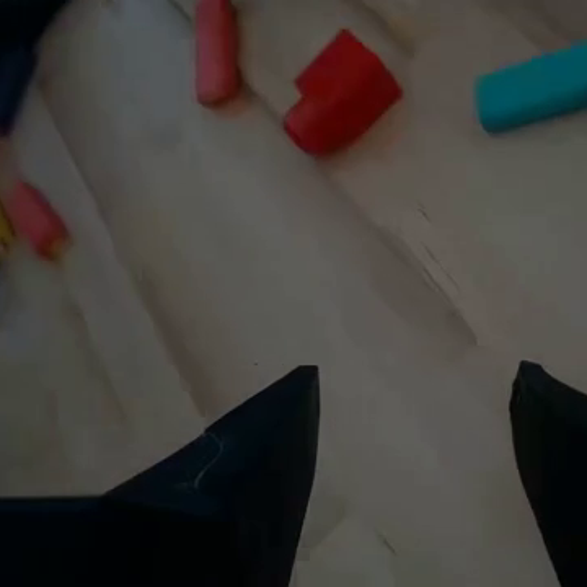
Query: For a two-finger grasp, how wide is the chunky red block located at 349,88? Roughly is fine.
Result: approx. 2 in
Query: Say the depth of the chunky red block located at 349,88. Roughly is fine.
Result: approx. 10 in
